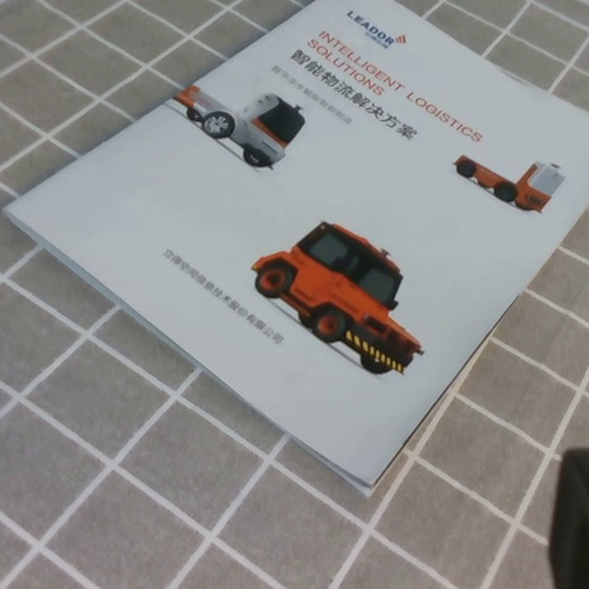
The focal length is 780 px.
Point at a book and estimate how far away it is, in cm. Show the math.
Location: (331, 216)
Edges: (198, 82), (503, 315)
Apparent size = √((503 − 198)² + (315 − 82)²) = 384 px
Actual size ≈ 21.5 cm
Depth = focal length × actual size ÷ apparent size = 780 × 21.5 ÷ 384 = 43.7 cm
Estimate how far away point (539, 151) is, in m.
0.47
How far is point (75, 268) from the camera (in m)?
0.37
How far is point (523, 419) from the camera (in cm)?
36.3
